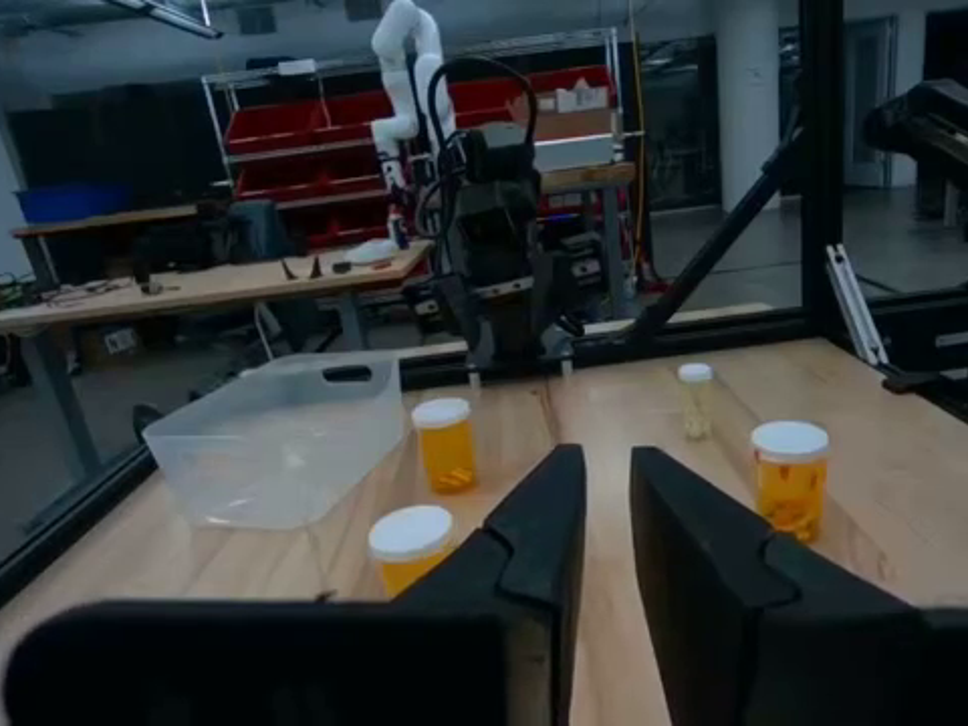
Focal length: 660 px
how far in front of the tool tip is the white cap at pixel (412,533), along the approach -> roughly 19.9 centimetres
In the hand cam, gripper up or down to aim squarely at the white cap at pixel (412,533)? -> down
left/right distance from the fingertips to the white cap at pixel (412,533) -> left 8.8 centimetres
